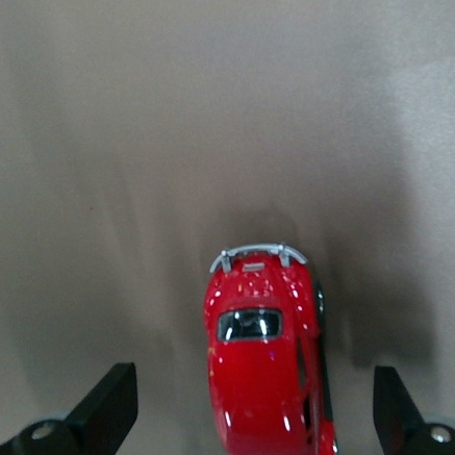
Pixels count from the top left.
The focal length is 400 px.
Is the tiny glossy red car inside 2 cm of the manipulator's finger tips? (yes/no)
no
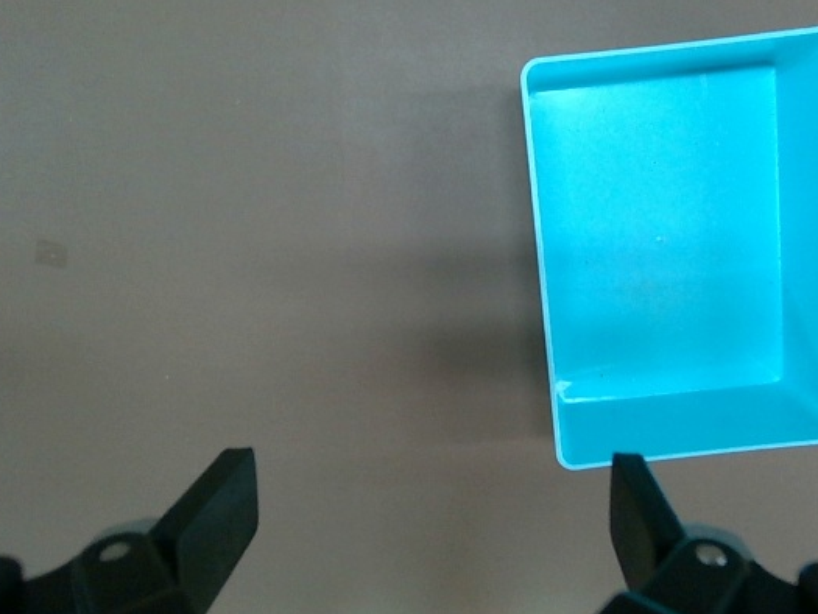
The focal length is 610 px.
Is the blue box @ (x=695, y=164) inside 25 cm of the manipulator's finger tips? (yes/no)
no
